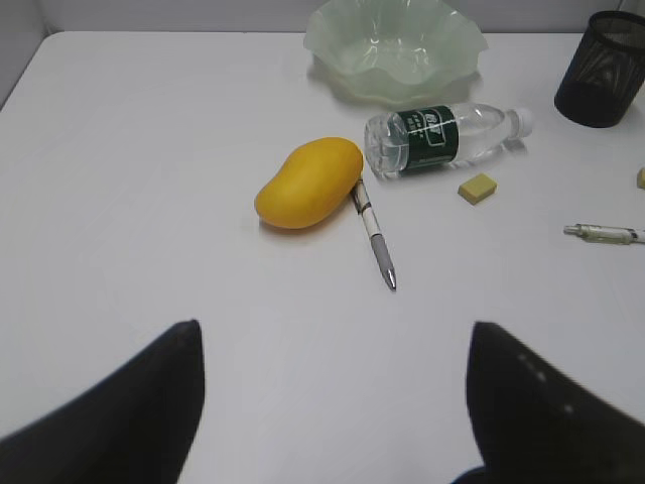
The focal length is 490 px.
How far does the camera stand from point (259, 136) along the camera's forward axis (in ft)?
1.78

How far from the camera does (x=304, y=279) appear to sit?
0.42 metres

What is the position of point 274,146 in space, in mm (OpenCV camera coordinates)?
(-51, -83, 532)

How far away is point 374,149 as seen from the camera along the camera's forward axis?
1.628ft

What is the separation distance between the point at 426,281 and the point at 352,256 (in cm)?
6.8

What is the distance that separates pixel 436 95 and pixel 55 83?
0.45 meters

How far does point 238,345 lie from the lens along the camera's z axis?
0.38 m

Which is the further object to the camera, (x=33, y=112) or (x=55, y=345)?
(x=33, y=112)

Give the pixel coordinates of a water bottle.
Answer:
(443, 136)

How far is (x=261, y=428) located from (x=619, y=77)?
1.642 feet

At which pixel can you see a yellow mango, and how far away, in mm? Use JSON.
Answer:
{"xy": [309, 182], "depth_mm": 428}

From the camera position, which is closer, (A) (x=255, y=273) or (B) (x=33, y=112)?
(A) (x=255, y=273)

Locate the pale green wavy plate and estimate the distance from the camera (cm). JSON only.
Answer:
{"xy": [395, 45], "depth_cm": 66.7}

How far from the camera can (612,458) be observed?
0.07 meters

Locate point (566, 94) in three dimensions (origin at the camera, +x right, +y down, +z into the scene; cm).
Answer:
(28.3, -15.0, 58.0)

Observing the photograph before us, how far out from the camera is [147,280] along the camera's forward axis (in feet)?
1.35

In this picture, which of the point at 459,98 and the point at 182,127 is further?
the point at 459,98

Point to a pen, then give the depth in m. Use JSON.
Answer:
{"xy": [375, 235], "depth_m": 0.445}

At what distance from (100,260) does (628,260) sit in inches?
18.21

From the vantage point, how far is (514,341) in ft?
0.35

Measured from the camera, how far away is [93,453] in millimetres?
69
